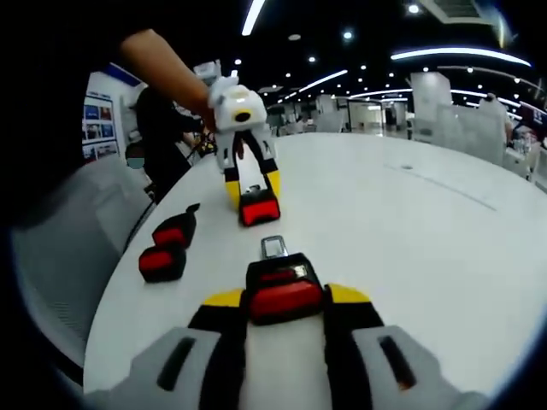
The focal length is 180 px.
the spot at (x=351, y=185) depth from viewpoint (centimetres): 30.6
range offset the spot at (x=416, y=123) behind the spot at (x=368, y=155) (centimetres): 137.7
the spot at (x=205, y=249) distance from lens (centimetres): 19.7
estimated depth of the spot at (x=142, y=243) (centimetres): 23.2
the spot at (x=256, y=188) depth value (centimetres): 35.1
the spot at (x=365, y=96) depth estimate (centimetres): 467.6
